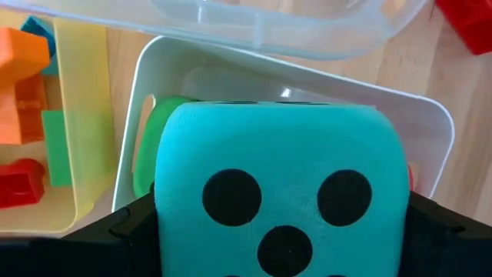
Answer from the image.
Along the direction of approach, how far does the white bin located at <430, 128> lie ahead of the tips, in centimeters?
5.7 cm.
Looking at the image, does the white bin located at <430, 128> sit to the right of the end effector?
Yes.
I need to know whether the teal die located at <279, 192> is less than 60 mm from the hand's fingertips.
Yes.
